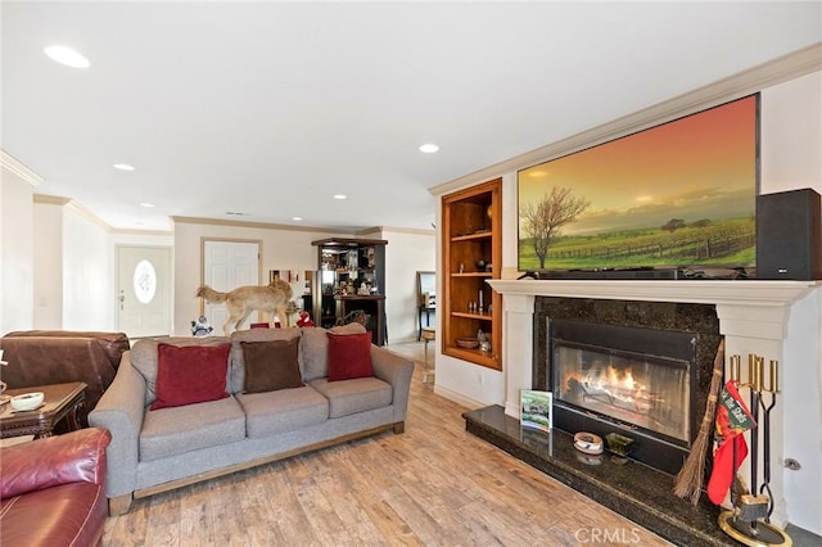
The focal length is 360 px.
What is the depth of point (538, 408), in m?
2.896
